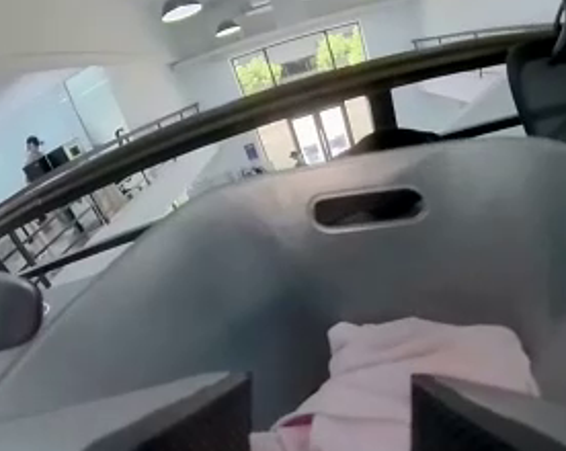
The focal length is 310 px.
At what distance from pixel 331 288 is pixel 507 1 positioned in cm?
528.1

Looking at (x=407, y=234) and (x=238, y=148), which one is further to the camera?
(x=238, y=148)

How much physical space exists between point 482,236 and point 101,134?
591.2 cm

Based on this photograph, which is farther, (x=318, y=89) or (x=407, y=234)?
(x=318, y=89)

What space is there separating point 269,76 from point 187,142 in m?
6.544

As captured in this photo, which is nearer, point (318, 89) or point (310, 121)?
point (318, 89)

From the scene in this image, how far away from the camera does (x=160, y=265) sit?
198mm

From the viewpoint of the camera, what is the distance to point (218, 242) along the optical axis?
0.732ft

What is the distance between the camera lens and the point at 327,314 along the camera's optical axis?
25.3 cm

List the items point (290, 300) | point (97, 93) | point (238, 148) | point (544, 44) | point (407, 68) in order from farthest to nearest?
point (238, 148)
point (97, 93)
point (407, 68)
point (544, 44)
point (290, 300)

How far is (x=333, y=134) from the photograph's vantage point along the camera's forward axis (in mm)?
7496

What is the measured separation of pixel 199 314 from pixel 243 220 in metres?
0.074

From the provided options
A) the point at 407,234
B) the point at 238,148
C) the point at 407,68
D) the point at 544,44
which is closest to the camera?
the point at 407,234

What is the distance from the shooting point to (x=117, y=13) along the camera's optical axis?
13.943ft

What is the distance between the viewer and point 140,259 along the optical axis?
189mm

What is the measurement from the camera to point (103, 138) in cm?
488.8

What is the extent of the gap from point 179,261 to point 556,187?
231 millimetres

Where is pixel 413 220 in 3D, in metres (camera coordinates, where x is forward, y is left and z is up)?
(0.191, -0.085, 0.003)

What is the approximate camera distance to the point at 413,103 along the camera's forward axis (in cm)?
623.5

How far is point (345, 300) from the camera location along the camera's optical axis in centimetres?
24.2

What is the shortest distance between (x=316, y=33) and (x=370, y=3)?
4.220 feet

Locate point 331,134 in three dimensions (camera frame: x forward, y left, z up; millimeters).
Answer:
(7506, -1179, 2301)

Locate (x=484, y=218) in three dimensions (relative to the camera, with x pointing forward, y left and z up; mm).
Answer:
(164, -123, 4)
